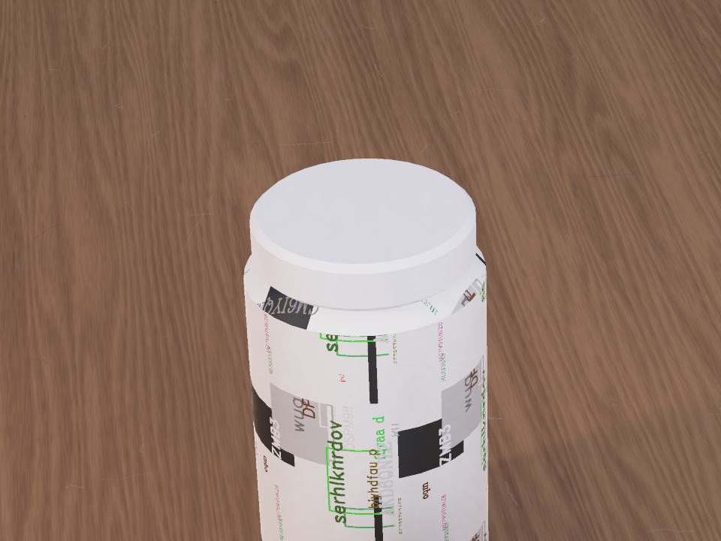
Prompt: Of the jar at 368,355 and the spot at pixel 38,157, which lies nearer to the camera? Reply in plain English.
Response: the jar at 368,355

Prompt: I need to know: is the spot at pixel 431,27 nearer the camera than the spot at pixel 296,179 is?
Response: No.

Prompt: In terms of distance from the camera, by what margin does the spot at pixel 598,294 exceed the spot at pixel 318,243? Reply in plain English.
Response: I'd say 21.4 cm.

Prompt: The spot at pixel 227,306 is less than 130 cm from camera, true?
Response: Yes.

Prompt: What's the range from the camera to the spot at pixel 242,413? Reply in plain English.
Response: Its depth is about 81.3 cm.

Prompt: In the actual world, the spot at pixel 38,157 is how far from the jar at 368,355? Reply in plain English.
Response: They're about 35.3 cm apart.

